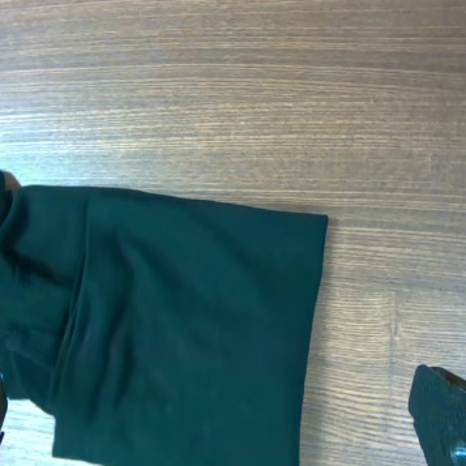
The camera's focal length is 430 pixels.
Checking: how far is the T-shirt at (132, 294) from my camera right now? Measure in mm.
323 mm
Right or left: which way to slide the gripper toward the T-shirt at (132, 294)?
Left
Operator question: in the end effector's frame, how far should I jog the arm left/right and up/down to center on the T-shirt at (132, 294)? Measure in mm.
65 mm to the left; 108 mm down
